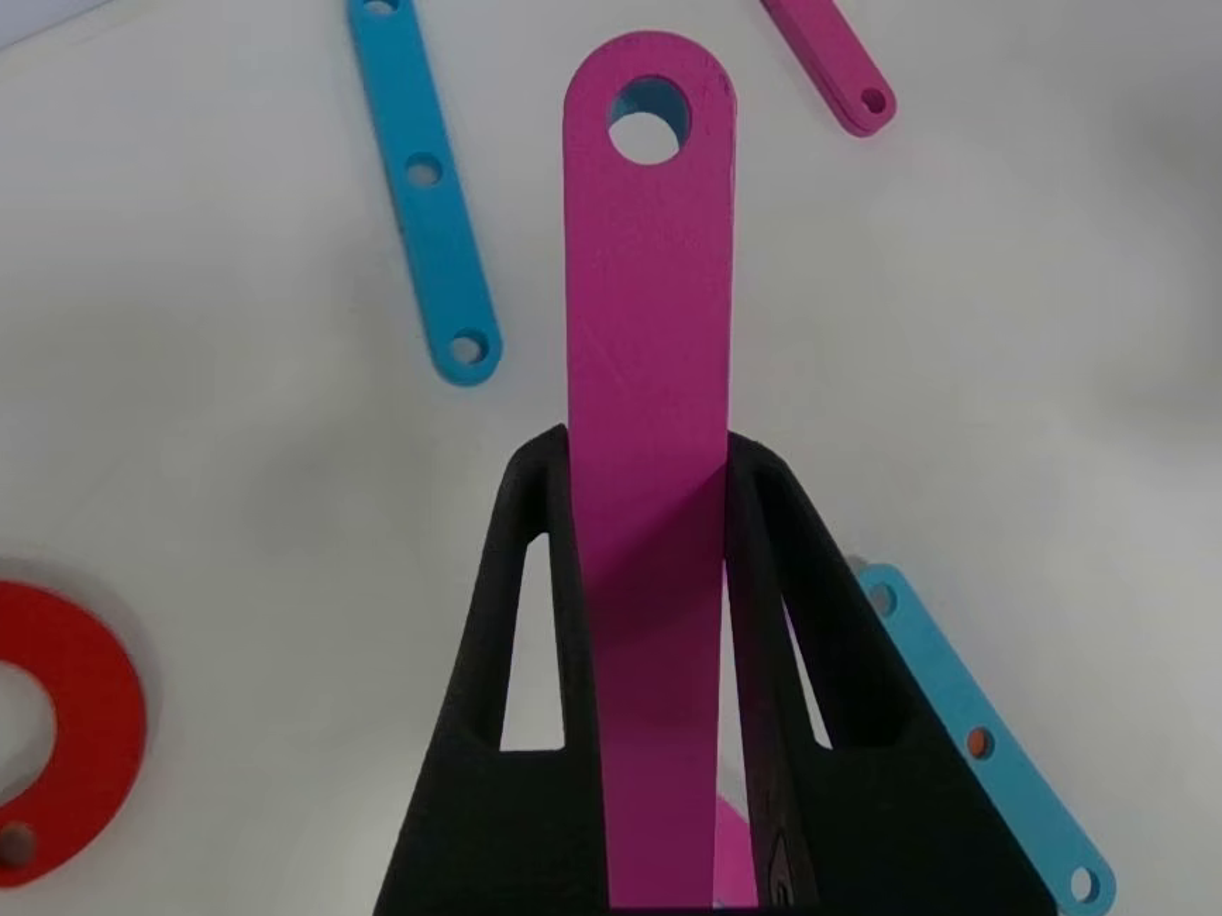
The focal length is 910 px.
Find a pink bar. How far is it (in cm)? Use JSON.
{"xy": [649, 353], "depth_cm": 11.0}
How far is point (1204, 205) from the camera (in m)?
0.33
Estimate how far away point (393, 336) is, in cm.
24.3
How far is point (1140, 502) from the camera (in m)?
0.29
